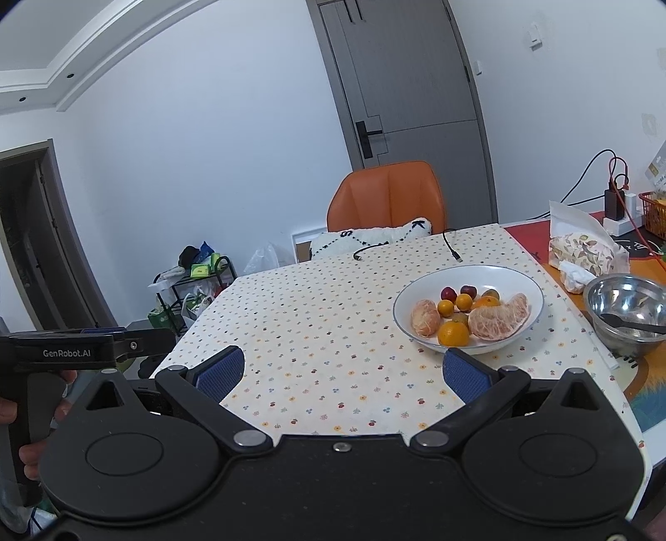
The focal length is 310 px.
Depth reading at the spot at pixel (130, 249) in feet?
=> 7.3
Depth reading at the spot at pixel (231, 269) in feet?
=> 7.2
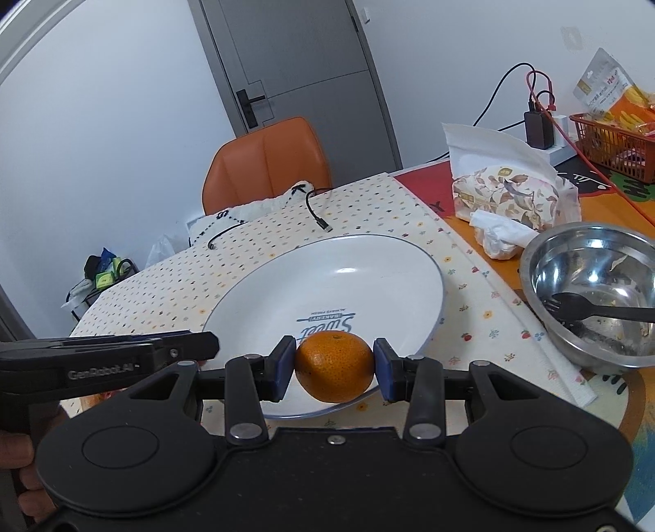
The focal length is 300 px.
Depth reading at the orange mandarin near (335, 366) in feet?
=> 0.4
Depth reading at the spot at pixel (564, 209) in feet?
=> 0.8
